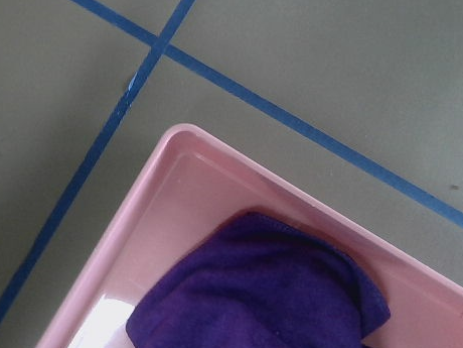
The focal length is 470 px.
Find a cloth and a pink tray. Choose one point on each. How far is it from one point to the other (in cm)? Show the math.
Cloth: at (267, 291), depth ~ 33.2 cm
Pink tray: at (194, 182), depth ~ 36.2 cm
Difference across the image ~ 9.0 cm
Depth difference = 36.2 - 33.2 = 3.0 cm
Straight-line distance = sqrt(difference across the image**2 + depth difference**2) = sqrt(9.0**2 + 3.0**2) = 9.5 cm
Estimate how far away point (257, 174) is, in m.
0.362
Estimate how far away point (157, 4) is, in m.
0.380
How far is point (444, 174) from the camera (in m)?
0.369
